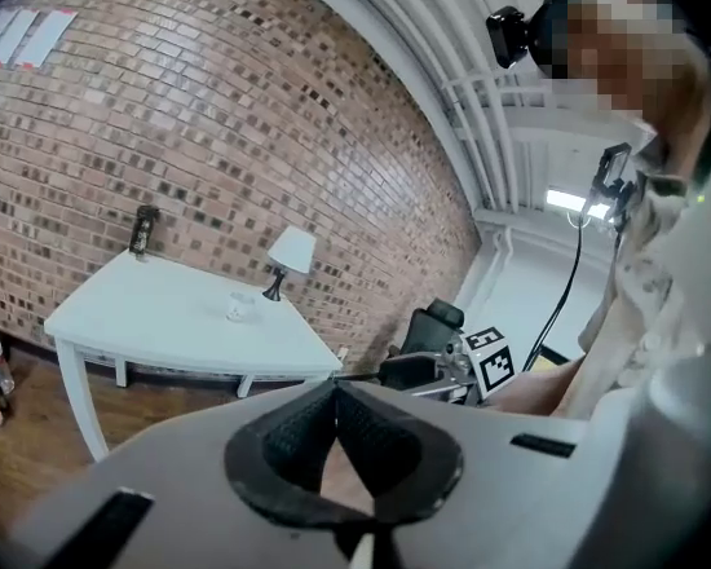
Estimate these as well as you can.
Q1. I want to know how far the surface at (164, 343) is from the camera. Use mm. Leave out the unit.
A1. 296

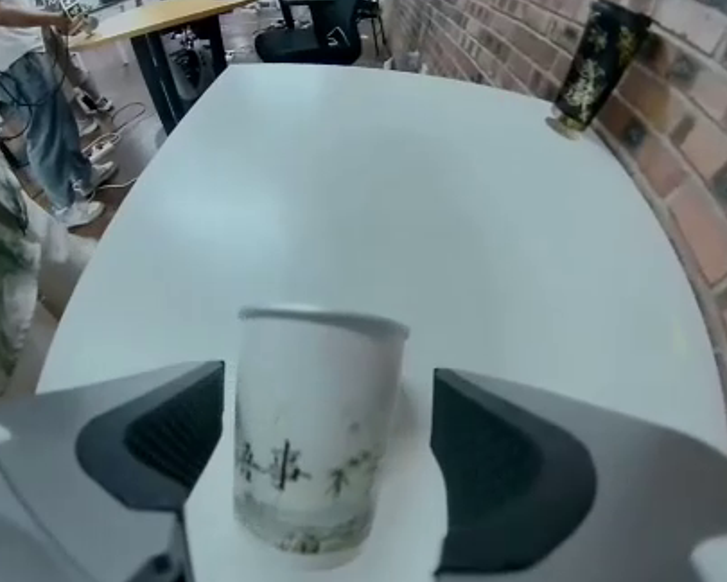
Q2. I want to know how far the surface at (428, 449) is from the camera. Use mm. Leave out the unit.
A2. 139

